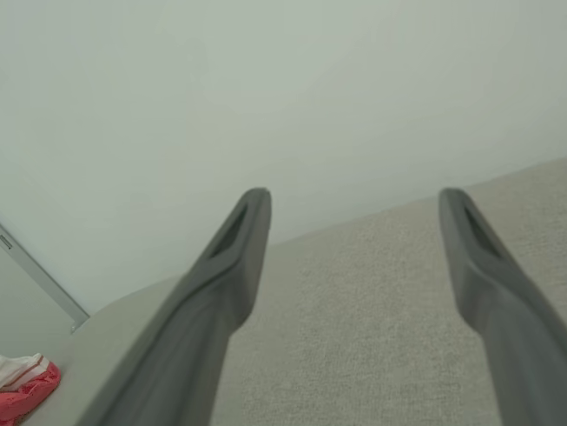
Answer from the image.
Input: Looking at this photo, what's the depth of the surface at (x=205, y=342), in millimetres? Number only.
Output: 78
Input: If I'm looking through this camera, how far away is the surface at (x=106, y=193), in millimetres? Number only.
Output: 901
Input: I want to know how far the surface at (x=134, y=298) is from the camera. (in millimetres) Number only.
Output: 740
